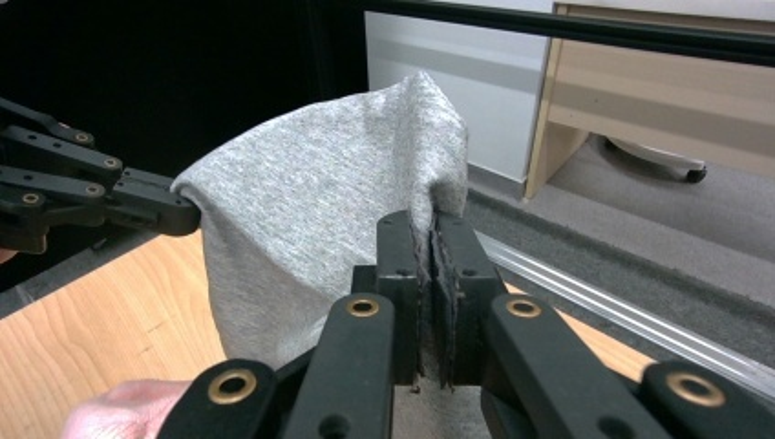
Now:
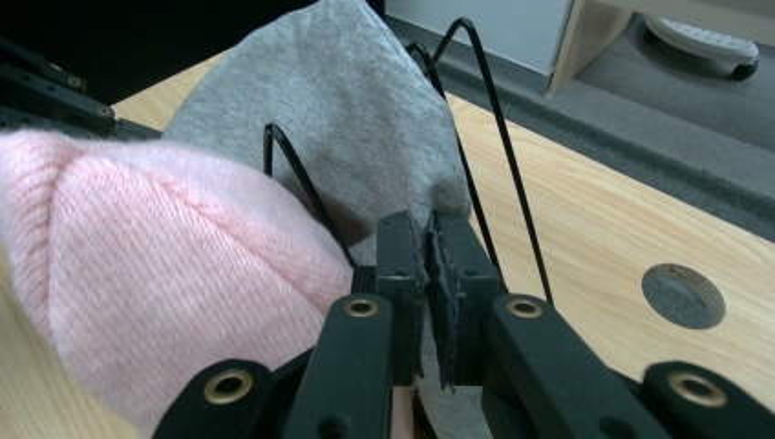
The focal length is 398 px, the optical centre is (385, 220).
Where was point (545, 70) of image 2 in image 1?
[519, 178]
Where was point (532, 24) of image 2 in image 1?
[503, 140]
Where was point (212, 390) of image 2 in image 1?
on the gripper
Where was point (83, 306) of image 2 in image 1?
out of view
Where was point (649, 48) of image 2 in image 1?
[611, 154]
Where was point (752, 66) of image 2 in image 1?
[702, 171]
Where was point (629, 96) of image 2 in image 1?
[598, 198]
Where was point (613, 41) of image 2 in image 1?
[577, 149]
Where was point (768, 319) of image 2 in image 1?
out of view
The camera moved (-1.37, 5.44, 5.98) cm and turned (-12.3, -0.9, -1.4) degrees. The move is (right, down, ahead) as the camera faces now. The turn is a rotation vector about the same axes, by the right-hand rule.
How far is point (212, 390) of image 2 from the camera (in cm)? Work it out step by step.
In image 1: it moves with the camera, so can't triangulate
Estimated depth ≈ 5.5 cm
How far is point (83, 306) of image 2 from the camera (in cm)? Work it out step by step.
In image 1: out of view, so can't triangulate
Estimated depth ≈ 8.3 cm
